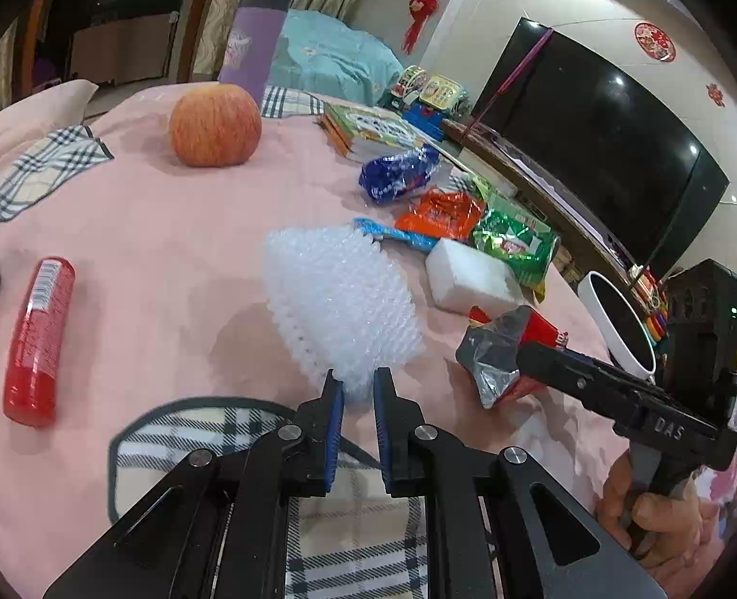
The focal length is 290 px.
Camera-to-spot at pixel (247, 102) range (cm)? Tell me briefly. 21.8 cm from the camera.
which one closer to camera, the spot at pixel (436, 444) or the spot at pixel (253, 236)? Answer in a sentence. The nearer one is the spot at pixel (436, 444).
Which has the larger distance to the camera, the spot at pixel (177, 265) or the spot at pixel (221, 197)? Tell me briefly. The spot at pixel (221, 197), I'd say.
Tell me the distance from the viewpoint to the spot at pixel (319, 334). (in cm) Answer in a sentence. The spot at pixel (319, 334) sits about 10.4 cm away.
